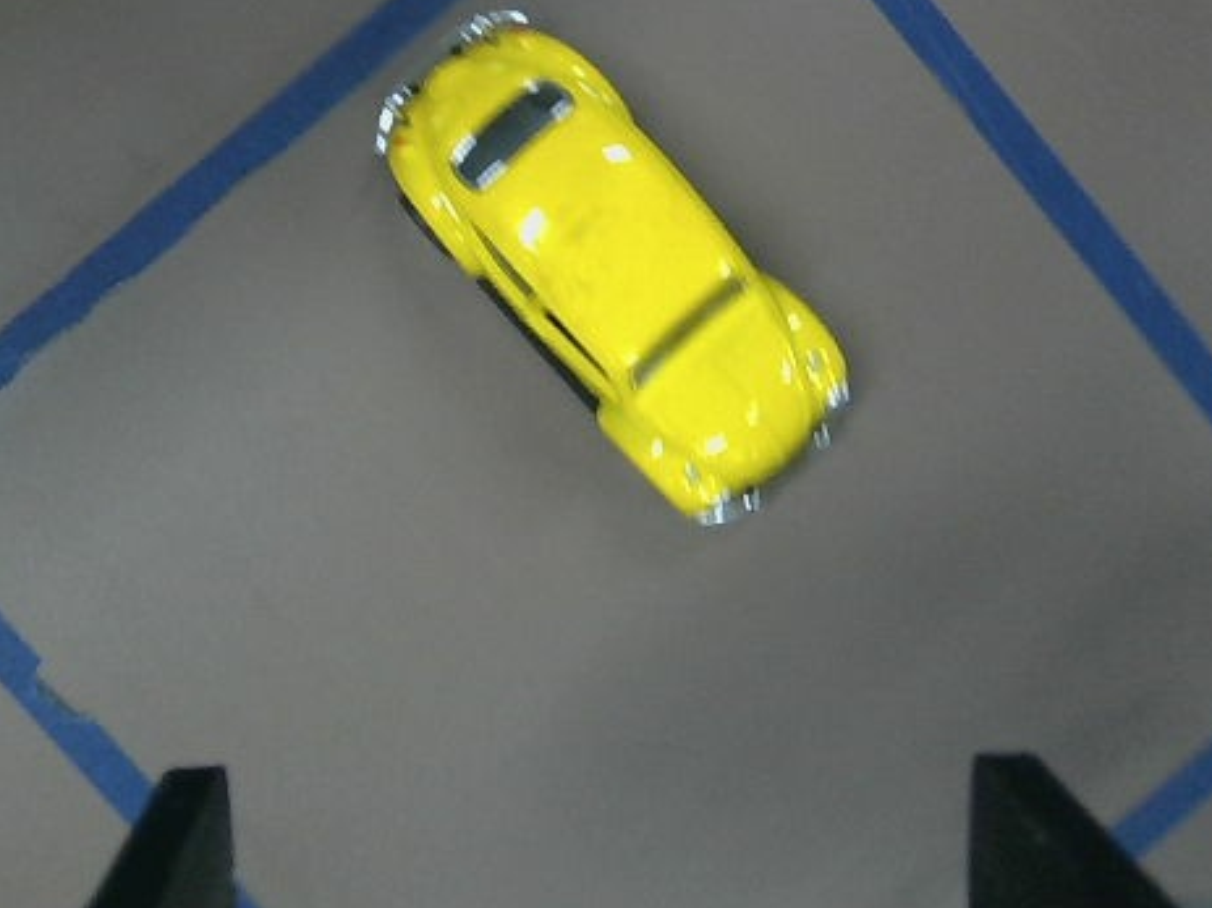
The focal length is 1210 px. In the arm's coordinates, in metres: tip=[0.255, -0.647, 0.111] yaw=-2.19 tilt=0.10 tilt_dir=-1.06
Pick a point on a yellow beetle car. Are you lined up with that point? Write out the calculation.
Yellow beetle car: pixel (606, 270)
Going straight down, the gripper lands at: (540, 615)
Error right in the image ≈ 0.012 m
Error up in the image ≈ 0.073 m
Image right, in the arm's axes = (cos(yaw), sin(yaw)) = (cos(-2.19), sin(-2.19)) = (-0.580, -0.814)
Image up, in the arm's axes = (-sin(yaw), cos(yaw)) = (0.814, -0.580)
Move = error right · image right + error up · image up = 0.012 · (-0.580, -0.814) + 0.073 · (0.814, -0.580) = (0.052, -0.052) m
Goal = tip + move = (0.255, -0.647) + (0.052, -0.052) = (0.307, -0.699) m
Length of the move = √(0.052² + (-0.052)²) = 0.074 m
Lined up (within 0.02 m)? 0.074 ≥ 0.02, so no
